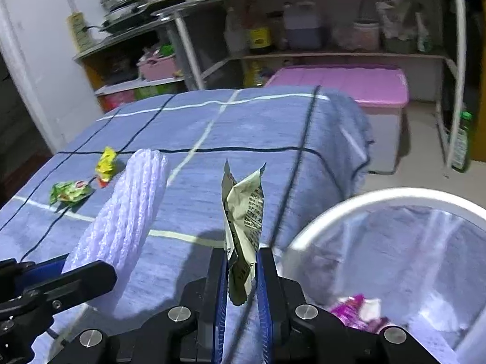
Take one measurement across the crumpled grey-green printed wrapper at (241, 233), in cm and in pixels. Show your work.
Real size ≈ 6.7 cm
Opposite edges: (240, 305), (243, 179)
Apparent size = sqrt((243 - 240)^2 + (305 - 179)^2) = 126 px
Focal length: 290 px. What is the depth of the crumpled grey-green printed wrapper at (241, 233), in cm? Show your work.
Depth = focal length * real size / apparent size = 290 * 6.7 / 126 = 15.4 cm
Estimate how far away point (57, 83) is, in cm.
125.5
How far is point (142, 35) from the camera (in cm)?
124.3
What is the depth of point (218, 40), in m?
1.234
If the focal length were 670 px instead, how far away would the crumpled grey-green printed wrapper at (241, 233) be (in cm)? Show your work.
Depth = focal length * real size / apparent size = 670 * 6.7 / 126 = 35.6 cm
